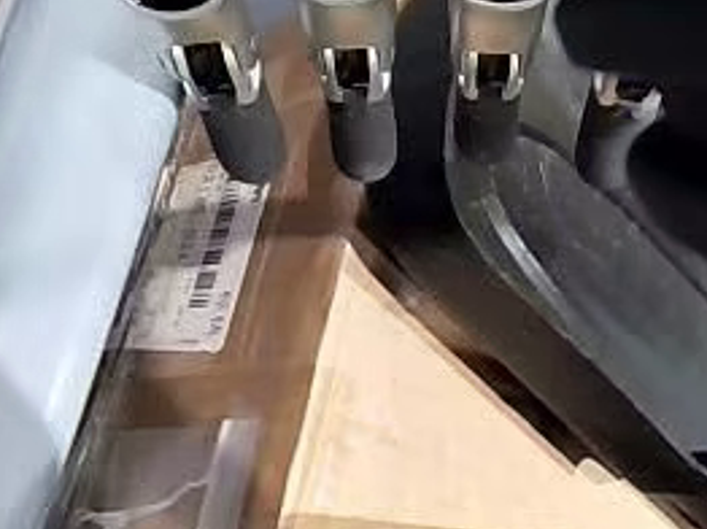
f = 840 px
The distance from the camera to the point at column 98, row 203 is 17.7 cm.
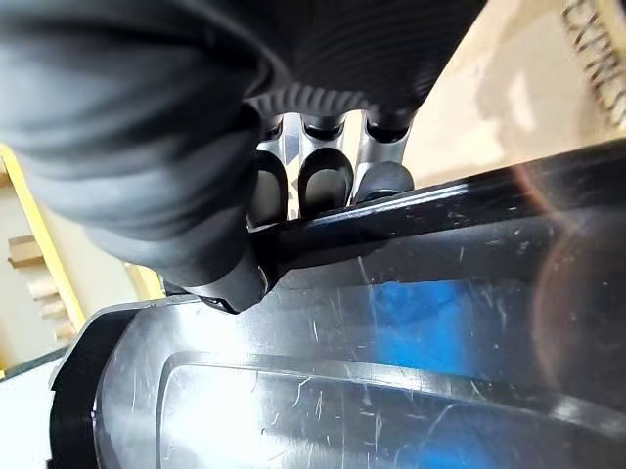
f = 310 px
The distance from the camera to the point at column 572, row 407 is 8.6 cm.
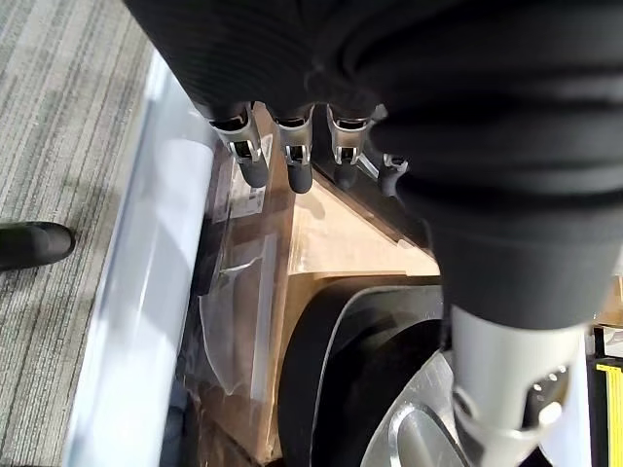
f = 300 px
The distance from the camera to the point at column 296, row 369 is 21.8 cm.
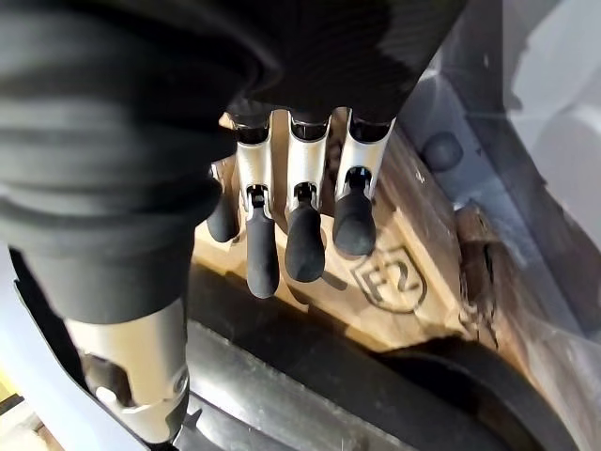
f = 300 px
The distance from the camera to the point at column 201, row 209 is 6.2 cm.
